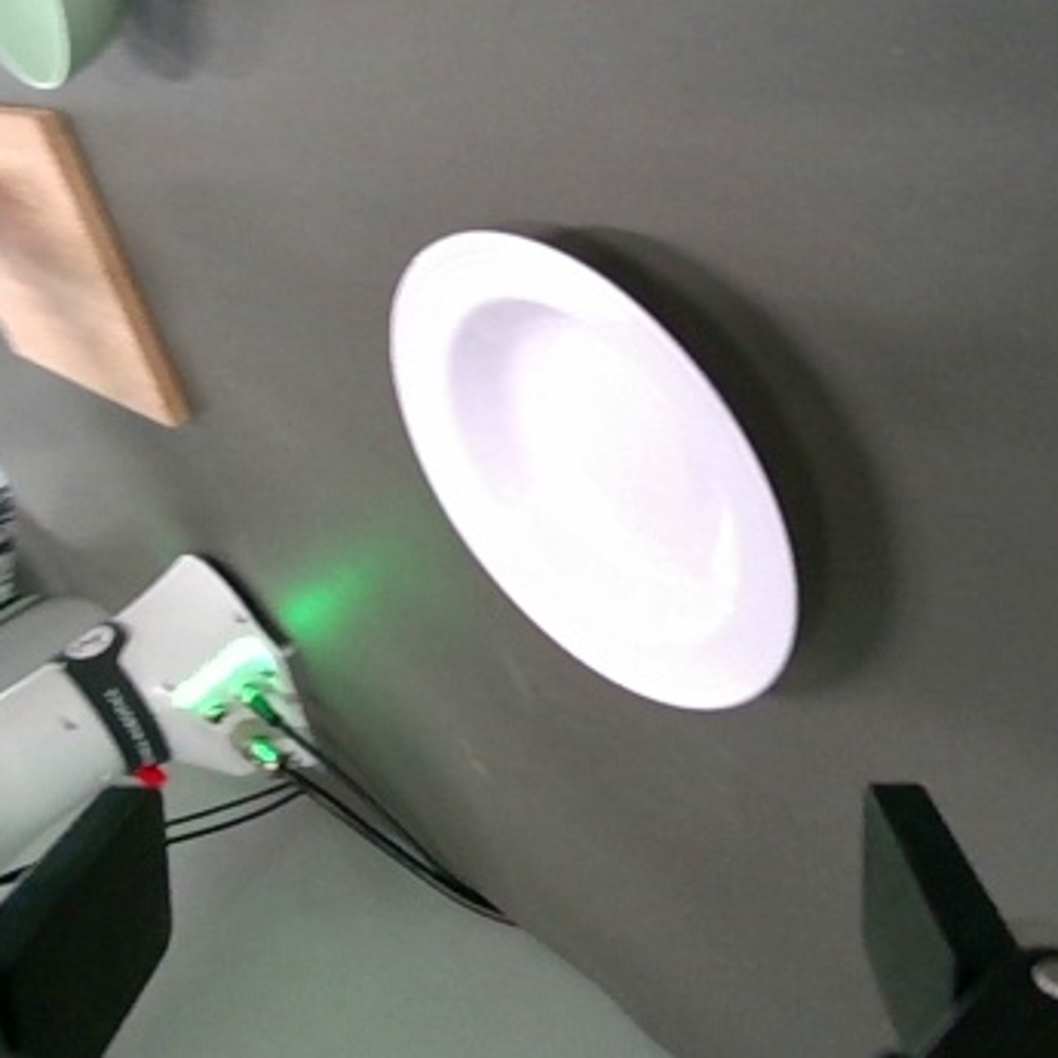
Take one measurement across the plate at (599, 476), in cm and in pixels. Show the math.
True size ≈ 21.4 cm
Opposite edges: (433, 247), (752, 694)
Size in the image = √((752 - 433)² + (694 - 247)²) = 549 px
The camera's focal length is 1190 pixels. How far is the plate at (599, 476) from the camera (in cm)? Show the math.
Distance from the camera = focal length · true size / size in the image = 1190 · 21.4 / 549 = 46.4 cm
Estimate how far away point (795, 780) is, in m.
0.533
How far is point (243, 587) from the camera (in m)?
1.000
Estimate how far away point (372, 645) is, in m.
0.841
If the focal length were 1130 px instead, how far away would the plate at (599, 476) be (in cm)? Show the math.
Distance from the camera = focal length · true size / size in the image = 1130 · 21.4 / 549 = 44.0 cm
